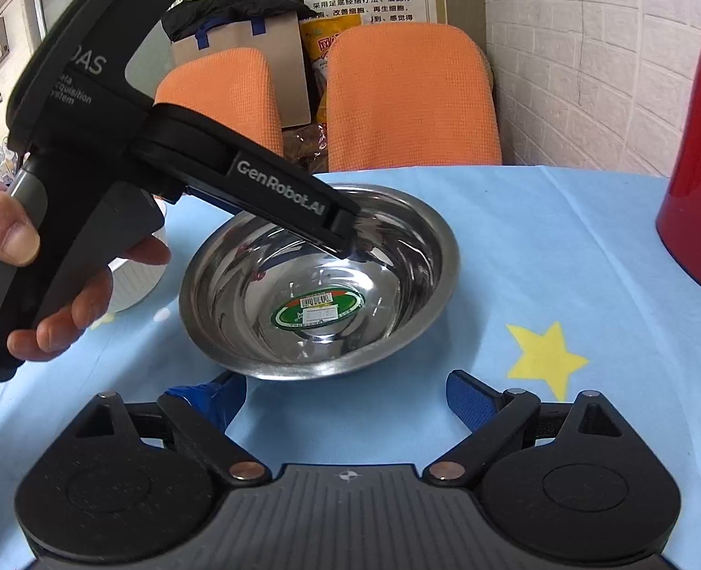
Q1. What distance separates the point at [306, 433] from the point at [110, 499]?
A. 7.9 cm
B. 12.1 cm
A1. B

Q2. How far off is the point at [470, 502] from whoever took this picture?
A. 4.6 cm
B. 2.2 cm
A2. A

Q3. Is the point at [284, 83] set back farther from the camera than the point at [609, 484]?
A. No
B. Yes
A3. B

